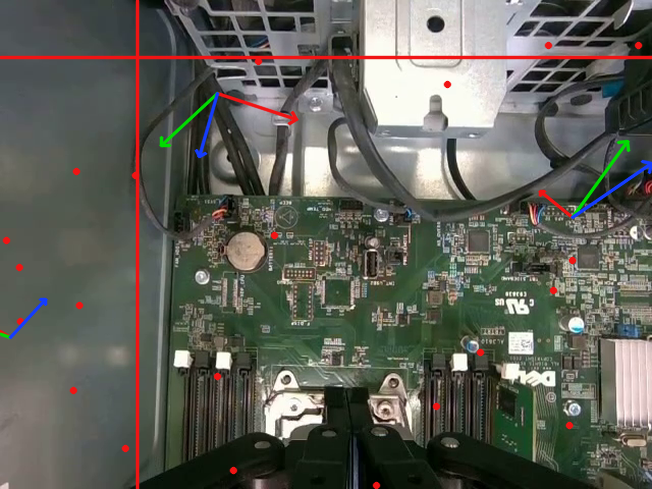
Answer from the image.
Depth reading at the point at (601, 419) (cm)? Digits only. 20.7
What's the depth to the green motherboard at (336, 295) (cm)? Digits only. 21.3
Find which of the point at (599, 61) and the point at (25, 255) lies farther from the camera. point at (599, 61)
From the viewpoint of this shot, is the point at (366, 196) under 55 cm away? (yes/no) Yes
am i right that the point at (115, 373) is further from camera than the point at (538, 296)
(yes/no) No
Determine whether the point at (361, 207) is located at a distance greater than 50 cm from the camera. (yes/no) No
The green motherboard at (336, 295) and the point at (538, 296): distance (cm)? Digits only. 10.6
